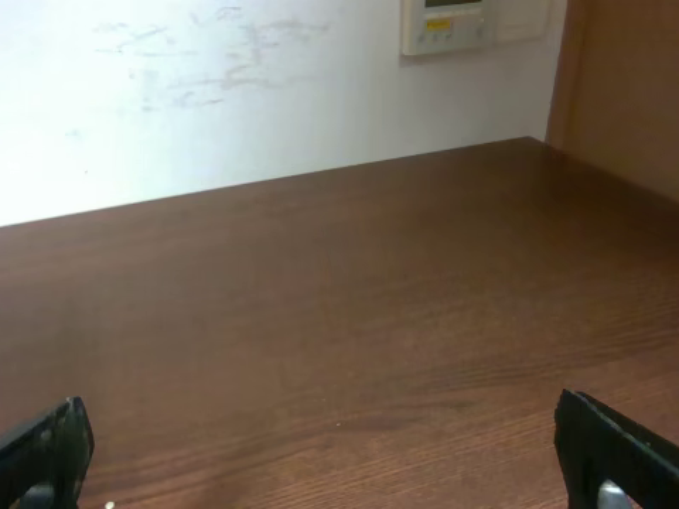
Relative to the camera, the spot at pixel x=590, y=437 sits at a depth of 8 cm.
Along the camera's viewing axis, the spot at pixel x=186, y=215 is 55 cm out.
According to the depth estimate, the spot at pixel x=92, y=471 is 27 cm from the camera.
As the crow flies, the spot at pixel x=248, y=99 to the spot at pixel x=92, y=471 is 44 cm.
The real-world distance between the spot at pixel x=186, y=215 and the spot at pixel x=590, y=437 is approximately 52 cm.
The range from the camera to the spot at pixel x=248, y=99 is 56 cm.
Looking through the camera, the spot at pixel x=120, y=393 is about 32 cm away.
